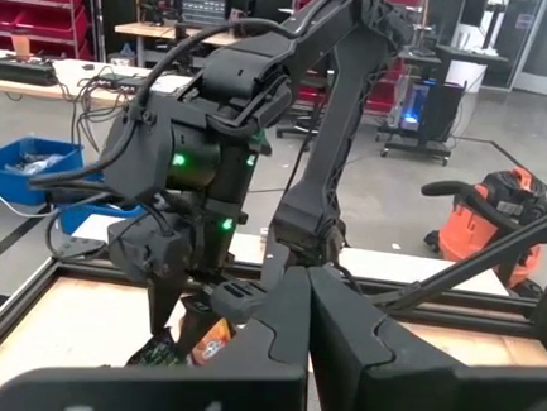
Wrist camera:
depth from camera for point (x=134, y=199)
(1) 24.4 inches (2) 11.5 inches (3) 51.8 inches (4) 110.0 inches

2

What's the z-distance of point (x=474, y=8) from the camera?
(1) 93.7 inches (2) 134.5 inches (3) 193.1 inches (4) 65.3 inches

2

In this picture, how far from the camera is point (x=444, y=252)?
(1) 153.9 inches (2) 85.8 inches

2

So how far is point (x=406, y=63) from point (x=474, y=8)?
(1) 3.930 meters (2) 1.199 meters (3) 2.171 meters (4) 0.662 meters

4

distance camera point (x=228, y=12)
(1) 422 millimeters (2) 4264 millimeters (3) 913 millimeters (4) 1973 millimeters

2

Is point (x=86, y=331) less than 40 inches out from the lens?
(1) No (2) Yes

2

